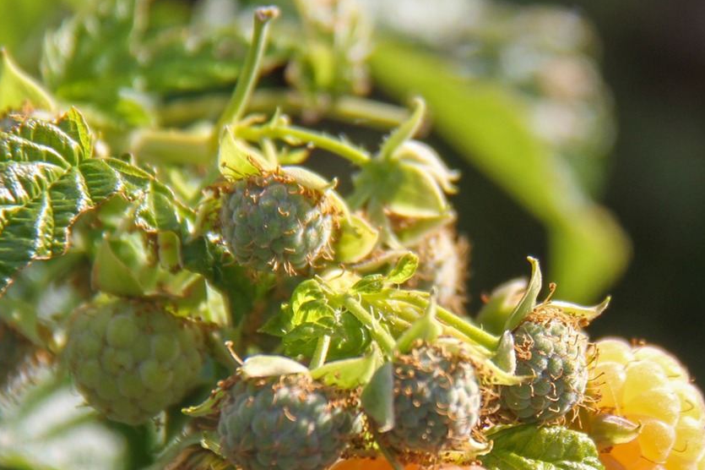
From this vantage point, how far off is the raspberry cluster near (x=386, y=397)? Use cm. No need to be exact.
15 centimeters.
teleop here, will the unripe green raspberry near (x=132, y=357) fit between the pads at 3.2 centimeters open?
Yes.
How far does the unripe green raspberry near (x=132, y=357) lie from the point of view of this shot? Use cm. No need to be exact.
17 centimeters.
